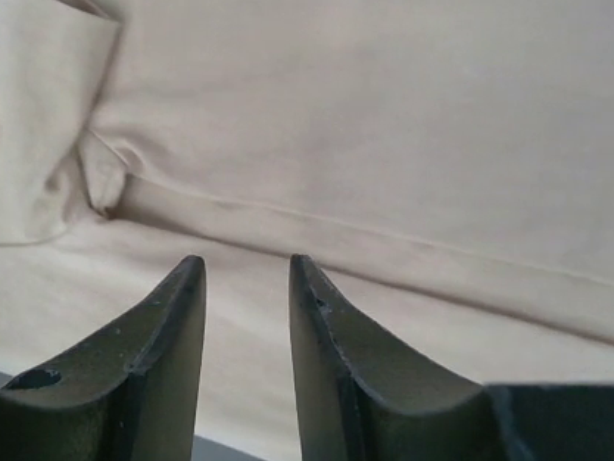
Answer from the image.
Query: distance from camera to the surface at 261,117 (mm)? Return JSON.
Result: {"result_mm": 231}
Query: distance from camera to the surface at 69,242 (mm)? Return JSON.
Result: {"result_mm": 256}
Query: distance camera the surface at 545,193
(in mm) Return JSON.
Result: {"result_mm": 223}
Query: How far is the surface at 545,102 to the surface at 233,122 (mm)? Return JSON.
Result: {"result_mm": 119}
